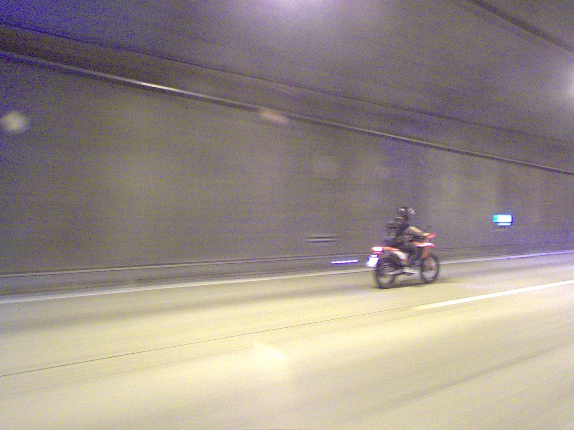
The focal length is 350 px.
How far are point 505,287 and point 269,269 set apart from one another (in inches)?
215

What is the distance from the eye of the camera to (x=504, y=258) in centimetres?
1321

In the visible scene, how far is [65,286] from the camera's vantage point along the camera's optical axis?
6.82 m

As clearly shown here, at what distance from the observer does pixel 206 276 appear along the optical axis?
8.37m

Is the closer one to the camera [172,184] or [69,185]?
[69,185]

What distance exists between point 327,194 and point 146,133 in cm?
578

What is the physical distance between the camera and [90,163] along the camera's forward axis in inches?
313

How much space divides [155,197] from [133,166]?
0.86 meters

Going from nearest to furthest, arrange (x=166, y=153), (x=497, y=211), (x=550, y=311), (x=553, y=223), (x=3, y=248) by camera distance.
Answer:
(x=550, y=311), (x=3, y=248), (x=166, y=153), (x=497, y=211), (x=553, y=223)

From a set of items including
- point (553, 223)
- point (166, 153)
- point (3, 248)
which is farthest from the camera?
point (553, 223)

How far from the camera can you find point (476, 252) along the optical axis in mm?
14401

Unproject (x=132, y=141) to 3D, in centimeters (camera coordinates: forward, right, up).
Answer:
(841, -372, 169)

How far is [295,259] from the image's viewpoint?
10706 mm

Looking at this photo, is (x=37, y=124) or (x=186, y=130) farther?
(x=186, y=130)

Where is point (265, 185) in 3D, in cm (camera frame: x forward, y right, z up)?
(1039, -64, 83)

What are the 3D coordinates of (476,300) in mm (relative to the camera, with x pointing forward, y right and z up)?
(6537, 3463, -1498)

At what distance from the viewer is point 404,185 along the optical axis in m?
13.6

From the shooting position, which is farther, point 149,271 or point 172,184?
point 172,184

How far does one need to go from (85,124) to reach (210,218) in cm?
359

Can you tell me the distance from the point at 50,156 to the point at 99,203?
135 centimetres

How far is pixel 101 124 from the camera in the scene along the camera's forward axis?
809 centimetres

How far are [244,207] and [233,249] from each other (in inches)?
47.3

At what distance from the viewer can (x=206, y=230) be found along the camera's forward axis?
944cm
